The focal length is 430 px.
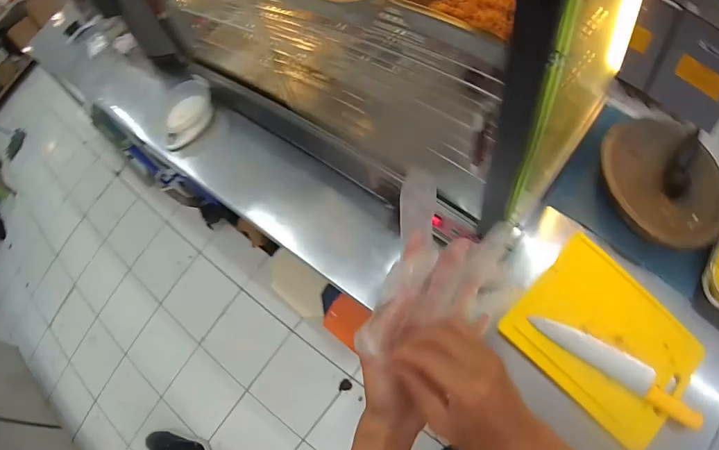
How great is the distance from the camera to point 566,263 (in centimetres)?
69.0

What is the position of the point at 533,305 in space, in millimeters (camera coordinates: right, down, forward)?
(295, 130, 669)

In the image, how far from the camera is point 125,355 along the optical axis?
1686mm

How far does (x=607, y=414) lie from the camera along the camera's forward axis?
1.811ft

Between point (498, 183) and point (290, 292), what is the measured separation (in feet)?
4.009

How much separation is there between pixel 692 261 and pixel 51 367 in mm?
2620

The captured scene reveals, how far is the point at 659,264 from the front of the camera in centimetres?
65.8

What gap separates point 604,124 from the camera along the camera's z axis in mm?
824

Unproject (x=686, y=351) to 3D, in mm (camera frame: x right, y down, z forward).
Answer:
(584, 202, 569)

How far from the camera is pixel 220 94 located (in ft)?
3.206

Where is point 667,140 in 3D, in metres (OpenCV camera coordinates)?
(0.603, -0.192, 0.675)

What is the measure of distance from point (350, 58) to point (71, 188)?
220.4cm

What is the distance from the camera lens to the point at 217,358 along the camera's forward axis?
5.336 ft

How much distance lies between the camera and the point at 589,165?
2.602 ft

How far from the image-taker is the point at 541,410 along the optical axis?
1.895 ft
